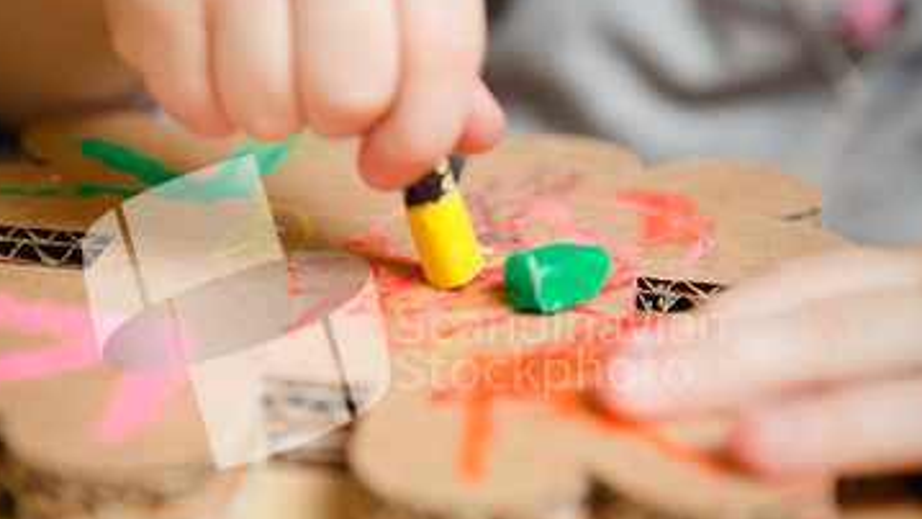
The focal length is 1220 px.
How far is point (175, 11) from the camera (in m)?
0.248
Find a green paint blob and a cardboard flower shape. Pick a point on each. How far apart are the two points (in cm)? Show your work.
Green paint blob: at (556, 276), depth: about 25.4 cm
Cardboard flower shape: at (532, 376), depth: about 23.5 cm
Gap across the image: about 2.1 cm
Depth gap = 25.4 - 23.5 = 1.9 cm
Straight-line distance = sqrt(gap across the image^2 + depth gap^2) = sqrt(2.1^2 + 1.9^2) = 2.8 cm
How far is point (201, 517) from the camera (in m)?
0.211
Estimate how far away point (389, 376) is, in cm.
23.6
